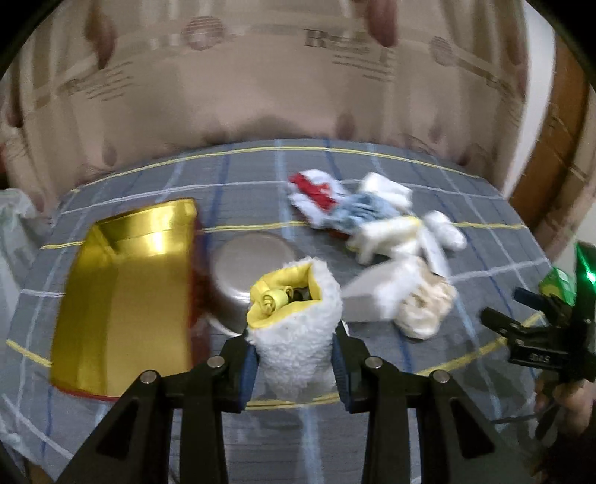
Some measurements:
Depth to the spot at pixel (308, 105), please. 39.7 centimetres
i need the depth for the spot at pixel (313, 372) 10.4 centimetres
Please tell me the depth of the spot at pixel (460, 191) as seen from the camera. 41.7 centimetres
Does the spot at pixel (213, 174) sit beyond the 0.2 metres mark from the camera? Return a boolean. true
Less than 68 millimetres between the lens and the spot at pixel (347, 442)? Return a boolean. false
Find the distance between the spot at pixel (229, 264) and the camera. 20.7 centimetres
